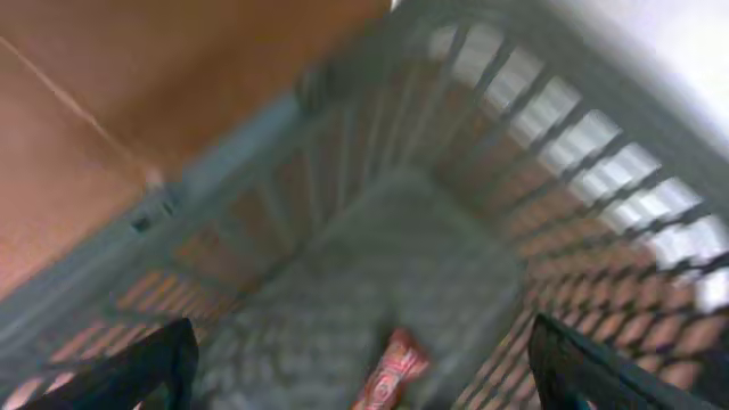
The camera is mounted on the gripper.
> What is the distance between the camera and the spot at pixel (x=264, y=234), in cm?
29.7 centimetres
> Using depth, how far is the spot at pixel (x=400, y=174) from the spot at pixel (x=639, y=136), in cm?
26.6 centimetres
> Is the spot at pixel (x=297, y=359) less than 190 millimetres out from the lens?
No
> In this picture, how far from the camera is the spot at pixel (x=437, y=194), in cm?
47.9 centimetres
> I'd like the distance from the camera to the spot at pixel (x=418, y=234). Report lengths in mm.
461 millimetres
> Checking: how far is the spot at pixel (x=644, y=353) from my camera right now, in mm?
254 millimetres
